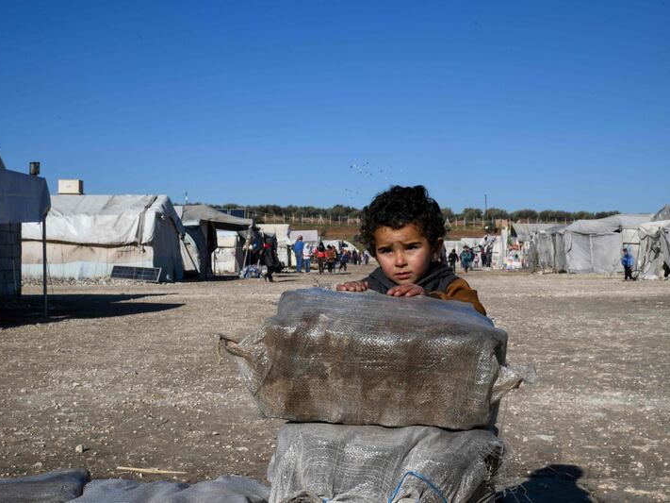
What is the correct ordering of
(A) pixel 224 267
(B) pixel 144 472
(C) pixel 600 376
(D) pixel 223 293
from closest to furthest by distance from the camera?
(B) pixel 144 472
(C) pixel 600 376
(D) pixel 223 293
(A) pixel 224 267

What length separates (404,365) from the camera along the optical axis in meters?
2.18

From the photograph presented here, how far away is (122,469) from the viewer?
4166 millimetres

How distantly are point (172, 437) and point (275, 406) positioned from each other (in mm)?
2910

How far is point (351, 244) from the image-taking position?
223 feet

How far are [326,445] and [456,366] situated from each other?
1.62 ft

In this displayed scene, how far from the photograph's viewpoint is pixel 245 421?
5.36 meters

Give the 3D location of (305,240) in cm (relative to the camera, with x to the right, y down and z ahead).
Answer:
(-241, -93, 5643)

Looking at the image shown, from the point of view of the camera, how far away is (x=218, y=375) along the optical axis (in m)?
7.31

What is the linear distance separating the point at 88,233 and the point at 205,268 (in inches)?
290

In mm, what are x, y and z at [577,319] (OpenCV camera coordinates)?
(4533, 1270, 12667)

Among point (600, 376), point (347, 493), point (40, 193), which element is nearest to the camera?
point (347, 493)

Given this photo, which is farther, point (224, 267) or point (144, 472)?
point (224, 267)

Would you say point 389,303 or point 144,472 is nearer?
point 389,303

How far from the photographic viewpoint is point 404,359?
2178mm

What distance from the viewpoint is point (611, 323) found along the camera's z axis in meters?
12.0

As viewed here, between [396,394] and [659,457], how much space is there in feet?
9.70

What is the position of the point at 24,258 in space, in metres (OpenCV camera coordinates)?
(-12.91, 0.28, 28.54)

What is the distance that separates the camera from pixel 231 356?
2.39 m

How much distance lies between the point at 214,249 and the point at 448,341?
34.3m

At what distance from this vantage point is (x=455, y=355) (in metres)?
2.13

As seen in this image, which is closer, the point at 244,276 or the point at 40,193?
the point at 40,193

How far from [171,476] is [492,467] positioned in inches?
97.3
